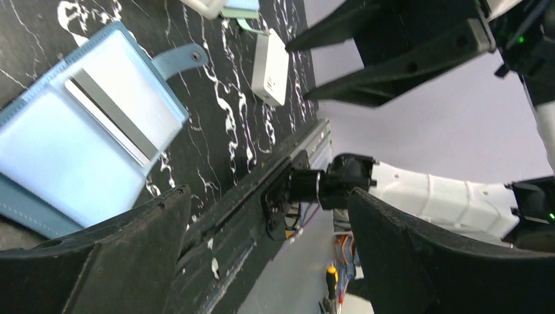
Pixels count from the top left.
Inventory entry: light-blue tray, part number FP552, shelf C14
[request] Say the depth of the spot near (x=78, y=144).
[reply] 190 millimetres.
[request] What is the depth value of the surface at (x=294, y=17)?
[reply] 567 millimetres.
[request] Which one is closer to the lens, the surface at (x=338, y=167) or the surface at (x=55, y=14), in this image?
[reply] The surface at (x=55, y=14).
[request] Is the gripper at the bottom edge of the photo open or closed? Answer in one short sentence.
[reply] The gripper is open.
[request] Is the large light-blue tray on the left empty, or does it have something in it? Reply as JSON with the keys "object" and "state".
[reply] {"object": "light-blue tray", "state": "has something in it"}
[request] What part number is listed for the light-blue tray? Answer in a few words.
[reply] Part number FP552
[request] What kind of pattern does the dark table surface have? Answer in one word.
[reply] Marbled
